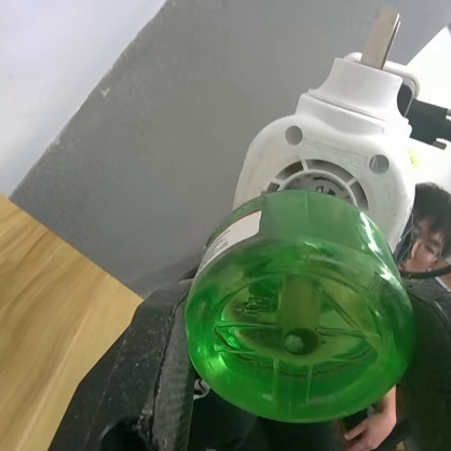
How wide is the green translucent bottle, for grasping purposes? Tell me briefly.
The green translucent bottle: about 4 cm.

